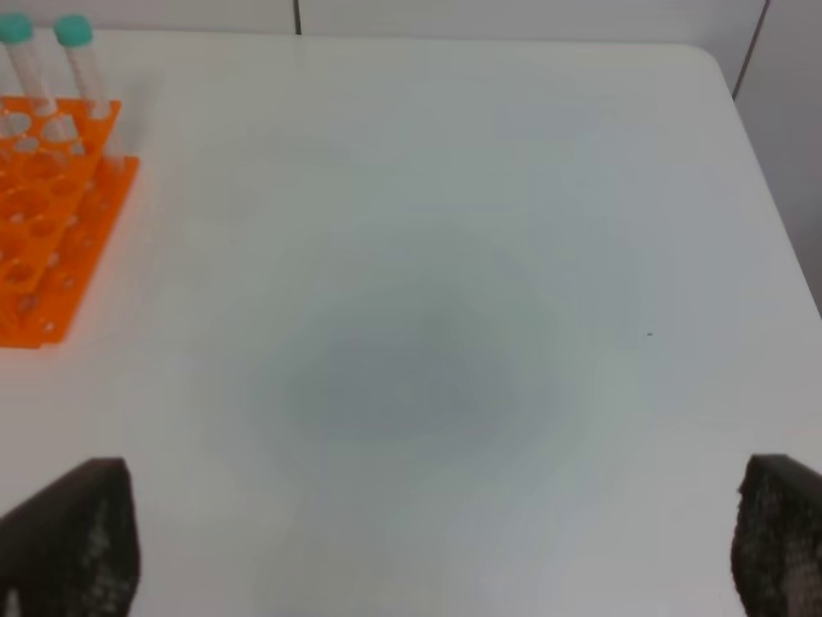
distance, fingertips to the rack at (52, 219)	39.1 cm
